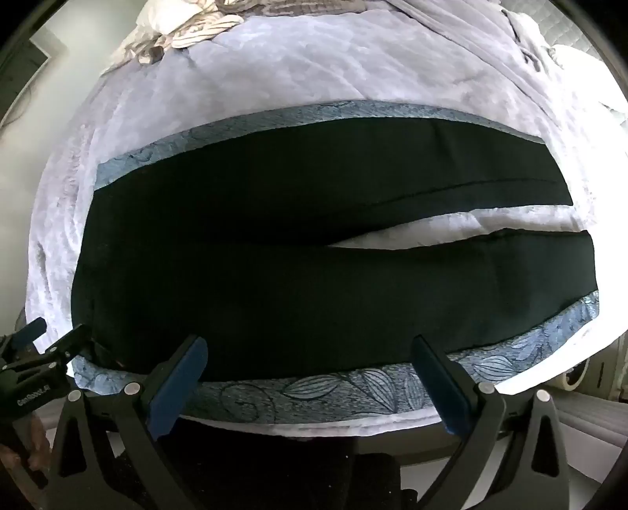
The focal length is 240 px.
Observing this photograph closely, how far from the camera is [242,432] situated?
0.207 m

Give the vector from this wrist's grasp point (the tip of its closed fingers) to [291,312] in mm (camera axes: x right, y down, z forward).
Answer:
(-14, 0, 64)

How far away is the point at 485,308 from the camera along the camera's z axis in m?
0.179

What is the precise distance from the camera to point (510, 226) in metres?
0.216

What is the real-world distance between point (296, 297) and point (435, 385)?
0.132 metres

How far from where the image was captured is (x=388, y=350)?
183 mm

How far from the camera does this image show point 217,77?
30.1 centimetres

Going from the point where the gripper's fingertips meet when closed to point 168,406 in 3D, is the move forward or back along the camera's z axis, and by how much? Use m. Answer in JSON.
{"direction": "back", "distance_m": 0.064}

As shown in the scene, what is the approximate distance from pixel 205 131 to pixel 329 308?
0.288 meters

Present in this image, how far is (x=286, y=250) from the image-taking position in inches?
8.24

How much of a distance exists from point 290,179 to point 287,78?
0.652 feet

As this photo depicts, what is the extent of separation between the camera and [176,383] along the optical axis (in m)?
0.075

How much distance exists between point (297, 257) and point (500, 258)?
21.1 centimetres

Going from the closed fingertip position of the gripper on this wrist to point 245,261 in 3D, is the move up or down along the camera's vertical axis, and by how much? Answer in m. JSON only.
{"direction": "up", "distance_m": 0.041}

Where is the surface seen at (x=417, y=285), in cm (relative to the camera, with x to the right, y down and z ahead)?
(9.4, 1.6, 18.9)

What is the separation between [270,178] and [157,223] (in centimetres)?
15.1

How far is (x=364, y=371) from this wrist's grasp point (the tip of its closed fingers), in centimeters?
8.6

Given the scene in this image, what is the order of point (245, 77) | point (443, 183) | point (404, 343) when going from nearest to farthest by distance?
point (404, 343), point (443, 183), point (245, 77)

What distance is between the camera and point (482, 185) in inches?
8.89

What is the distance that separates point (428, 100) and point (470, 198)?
0.168 m

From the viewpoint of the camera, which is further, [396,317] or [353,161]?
[353,161]

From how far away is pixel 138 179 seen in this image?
0.896 ft

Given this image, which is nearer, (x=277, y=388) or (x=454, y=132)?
(x=277, y=388)

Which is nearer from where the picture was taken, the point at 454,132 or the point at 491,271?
the point at 491,271

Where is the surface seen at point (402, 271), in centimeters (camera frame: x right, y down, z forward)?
(8.0, 0.4, 19.3)

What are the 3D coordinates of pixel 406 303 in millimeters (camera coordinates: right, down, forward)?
(82, 31, 187)

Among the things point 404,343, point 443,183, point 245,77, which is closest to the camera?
point 404,343
